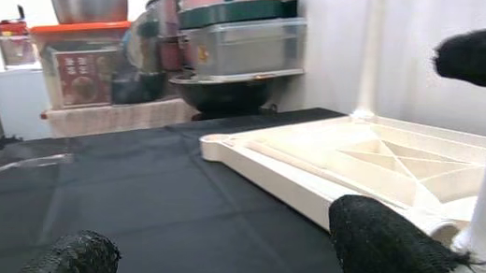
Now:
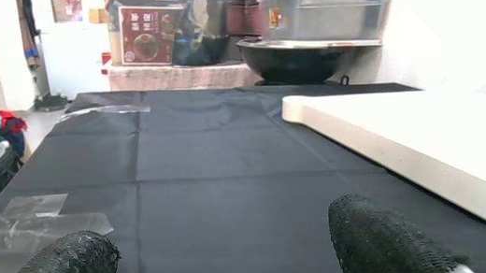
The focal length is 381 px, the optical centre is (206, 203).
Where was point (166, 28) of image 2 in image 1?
[103, 70]
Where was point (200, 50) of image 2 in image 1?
[138, 88]
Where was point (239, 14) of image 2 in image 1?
[174, 50]
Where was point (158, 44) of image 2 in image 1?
[96, 85]
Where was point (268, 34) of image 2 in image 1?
[199, 69]
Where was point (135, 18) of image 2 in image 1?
[70, 62]
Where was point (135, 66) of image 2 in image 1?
[75, 109]
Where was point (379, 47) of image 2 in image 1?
[303, 74]
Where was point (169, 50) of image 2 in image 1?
[108, 90]
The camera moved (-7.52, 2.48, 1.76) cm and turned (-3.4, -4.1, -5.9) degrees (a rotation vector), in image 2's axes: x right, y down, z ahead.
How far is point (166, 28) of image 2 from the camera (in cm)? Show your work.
In image 1: (103, 70)
Lens distortion: small
With the camera's turn undone = (103, 70) rotated by (3.4, 4.1, 5.9) degrees = (145, 38)
Parallax in x = 145 − 166 = -21 px
Pixels from centre = 145 − 206 = -61 px
Depth = (focal length × move right − pixels from centre × move ahead) / parallax = (381 × (-7.52) − (-61) × 1.76) / (-21) = (-2865.12 − (-107.36)) / (-21) = -2757.76 / (-21) = 131.3 cm
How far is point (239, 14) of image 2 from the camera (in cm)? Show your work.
In image 1: (174, 50)
Lens distortion: small
With the camera's turn undone = (174, 50) rotated by (3.4, 4.1, 5.9) degrees = (218, 22)
Parallax in x = 218 − 239 = -21 px
Pixels from centre = 218 − 206 = 12 px
Depth = (focal length × move right − pixels from centre × move ahead) / parallax = (381 × (-7.52) − 12 × 1.76) / (-21) = (-2865.12 − 21.12) / (-21) = -2886.24 / (-21) = 137.4 cm
